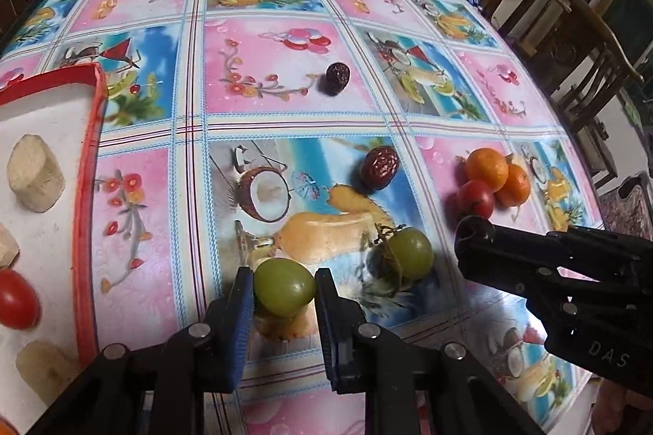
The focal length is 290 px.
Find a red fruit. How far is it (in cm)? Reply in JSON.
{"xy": [475, 196], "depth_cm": 15.2}
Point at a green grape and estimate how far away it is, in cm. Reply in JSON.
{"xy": [283, 285], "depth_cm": 11.2}
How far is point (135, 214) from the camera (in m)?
0.139
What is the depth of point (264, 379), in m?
0.117
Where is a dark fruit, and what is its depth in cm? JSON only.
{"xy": [379, 167], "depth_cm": 15.6}
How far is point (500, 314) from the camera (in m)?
0.148
